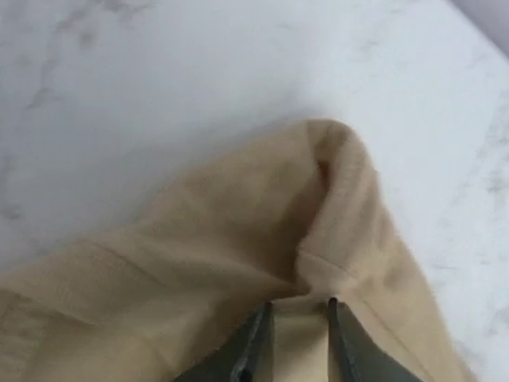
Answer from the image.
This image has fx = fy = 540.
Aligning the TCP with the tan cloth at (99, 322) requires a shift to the left.
